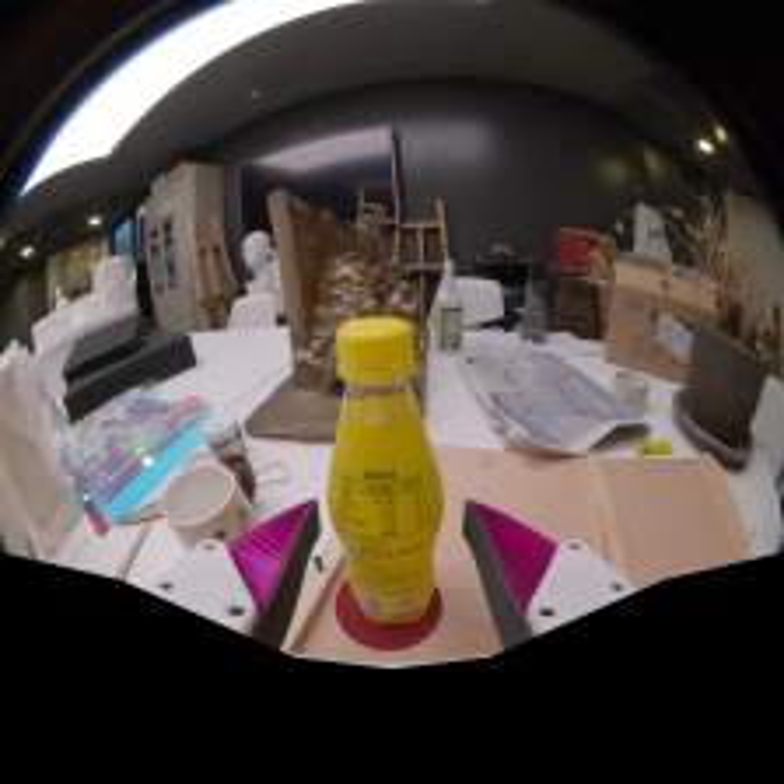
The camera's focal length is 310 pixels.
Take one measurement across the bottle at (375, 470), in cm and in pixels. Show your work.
Real span: about 4.8 cm
Endpoints: (330, 470), (435, 470)
Apparent span = 435 - 330 = 105 px
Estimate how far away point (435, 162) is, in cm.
186.3
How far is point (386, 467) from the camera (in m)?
0.124
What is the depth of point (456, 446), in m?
0.417
